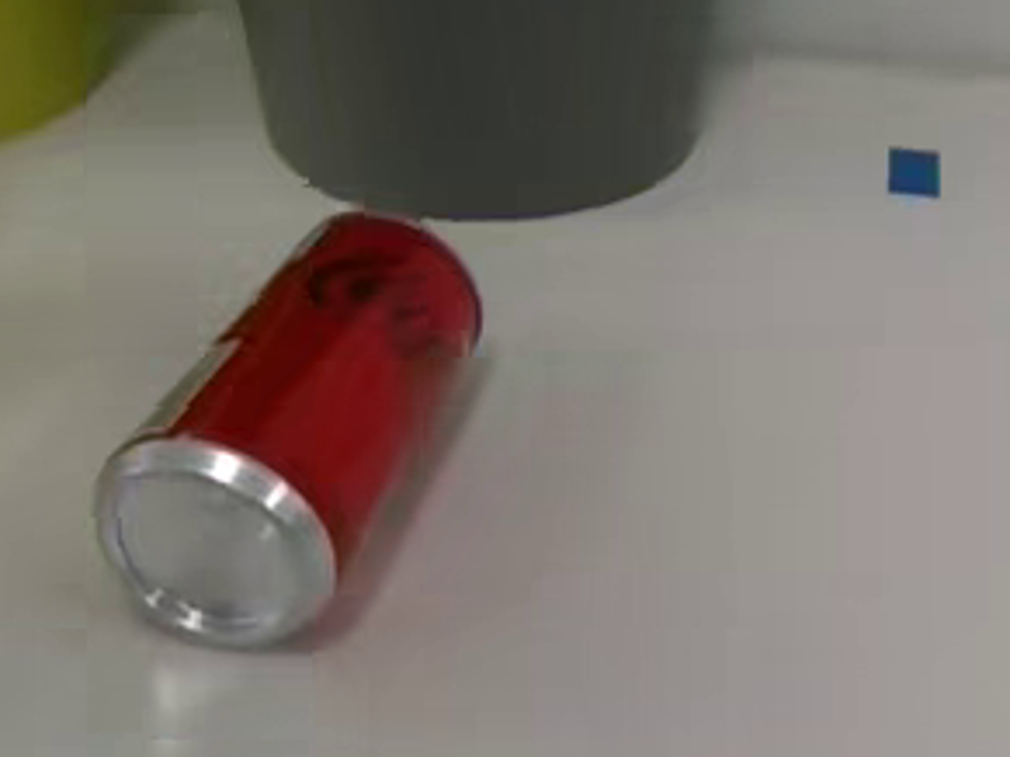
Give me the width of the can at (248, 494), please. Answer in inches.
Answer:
Approx. 1.9 in.
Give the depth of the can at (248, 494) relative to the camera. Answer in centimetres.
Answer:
Approx. 26.2 cm.
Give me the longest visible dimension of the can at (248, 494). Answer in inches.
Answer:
Approx. 4.4 in.
